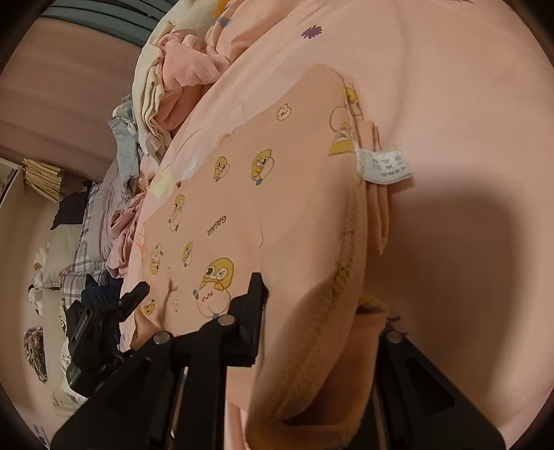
Q1. Is the gap between the camera and point (439, 263) smaller than 5 cm?
A1. no

Q2. In this picture, how far from the camera is point (184, 104) (cm)? Number only.
A2. 31.1

Q3. If I'm looking through this camera, how far away is point (316, 373) (cm)? Number only.
A3. 5.7

Q4. Is point (197, 145) nearer to the camera than point (382, 222), or the other way round?
A4. point (382, 222)

Q5. What depth would a depth sensor at the camera report for point (244, 375) (cm)? Number only.
A5. 11.7

